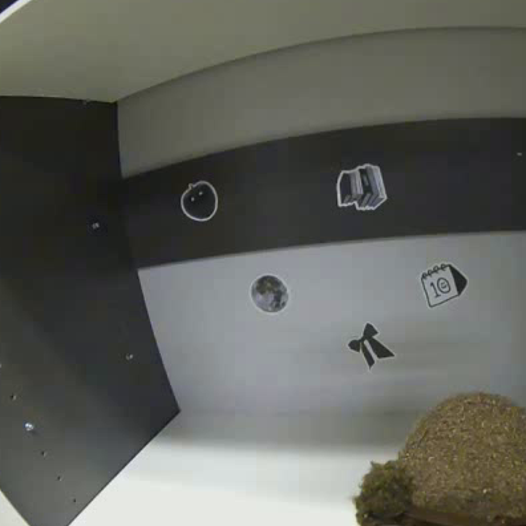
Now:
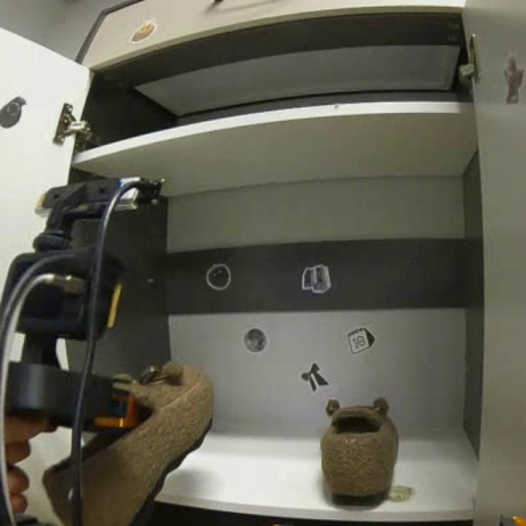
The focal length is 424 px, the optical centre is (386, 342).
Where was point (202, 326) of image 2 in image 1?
[185, 279]
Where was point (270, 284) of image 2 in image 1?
[284, 204]
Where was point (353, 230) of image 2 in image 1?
[418, 105]
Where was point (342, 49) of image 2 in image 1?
out of view
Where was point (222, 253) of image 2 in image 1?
[203, 164]
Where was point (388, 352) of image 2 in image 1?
[489, 300]
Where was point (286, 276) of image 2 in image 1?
[309, 189]
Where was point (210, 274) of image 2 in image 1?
[186, 198]
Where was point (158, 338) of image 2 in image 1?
[125, 307]
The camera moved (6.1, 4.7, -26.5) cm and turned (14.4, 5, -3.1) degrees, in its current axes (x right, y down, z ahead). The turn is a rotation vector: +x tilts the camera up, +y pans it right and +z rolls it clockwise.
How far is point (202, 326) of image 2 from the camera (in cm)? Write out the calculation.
Match in image 1: (185, 279)
Lens distortion: too large to triangulate
Depth ≈ 68.4 cm
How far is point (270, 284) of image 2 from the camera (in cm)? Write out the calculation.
Match in image 1: (284, 204)
Lens distortion: too large to triangulate
Depth ≈ 67.2 cm
